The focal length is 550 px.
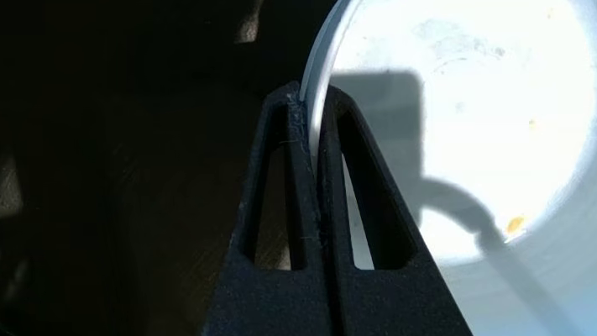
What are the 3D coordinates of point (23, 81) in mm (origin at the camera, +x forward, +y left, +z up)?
(145, 77, 24)

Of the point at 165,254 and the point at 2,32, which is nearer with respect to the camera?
the point at 2,32

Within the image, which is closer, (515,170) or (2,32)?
(2,32)

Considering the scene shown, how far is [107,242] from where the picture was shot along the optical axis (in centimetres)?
16.3

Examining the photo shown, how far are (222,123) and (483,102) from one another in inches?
3.01

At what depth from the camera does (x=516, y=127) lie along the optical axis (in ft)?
0.545

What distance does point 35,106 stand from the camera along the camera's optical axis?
148 mm

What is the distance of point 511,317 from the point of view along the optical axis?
0.152 metres

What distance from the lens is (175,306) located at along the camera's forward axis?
173 millimetres

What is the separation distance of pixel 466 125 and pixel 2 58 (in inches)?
5.24

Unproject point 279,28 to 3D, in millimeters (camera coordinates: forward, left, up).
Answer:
(157, 6, 40)

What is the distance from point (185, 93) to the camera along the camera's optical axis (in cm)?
15.6

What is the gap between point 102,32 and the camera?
0.480 ft

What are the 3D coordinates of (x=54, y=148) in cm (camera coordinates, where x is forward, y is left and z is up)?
(15.2, 7.0, 0.6)

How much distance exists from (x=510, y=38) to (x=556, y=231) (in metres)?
0.058

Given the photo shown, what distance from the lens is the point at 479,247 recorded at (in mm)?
170

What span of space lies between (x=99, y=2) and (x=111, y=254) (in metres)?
0.074

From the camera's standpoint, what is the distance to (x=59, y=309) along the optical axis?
0.165 meters

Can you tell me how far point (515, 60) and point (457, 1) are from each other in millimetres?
26

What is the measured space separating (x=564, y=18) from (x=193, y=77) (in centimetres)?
10.7

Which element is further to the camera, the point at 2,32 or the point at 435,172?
the point at 435,172
